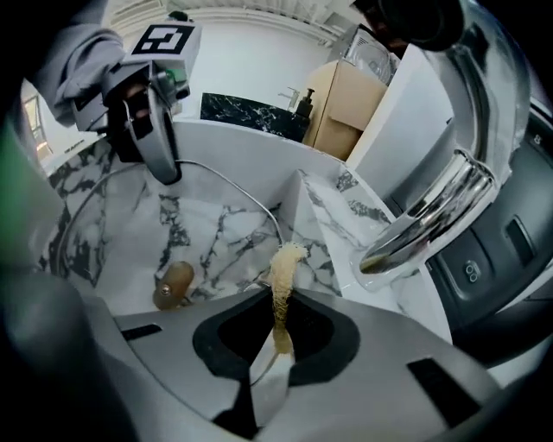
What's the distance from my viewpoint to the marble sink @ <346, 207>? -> 0.196 meters
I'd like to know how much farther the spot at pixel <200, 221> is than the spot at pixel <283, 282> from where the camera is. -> 0.164 meters
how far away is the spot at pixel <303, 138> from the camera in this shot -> 0.635 meters
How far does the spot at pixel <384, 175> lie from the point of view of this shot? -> 0.533 meters
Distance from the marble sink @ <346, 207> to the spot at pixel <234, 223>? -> 0.217 meters
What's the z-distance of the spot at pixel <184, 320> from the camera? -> 0.037 meters
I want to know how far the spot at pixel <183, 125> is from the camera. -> 0.153 meters
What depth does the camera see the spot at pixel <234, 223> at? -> 0.269 meters
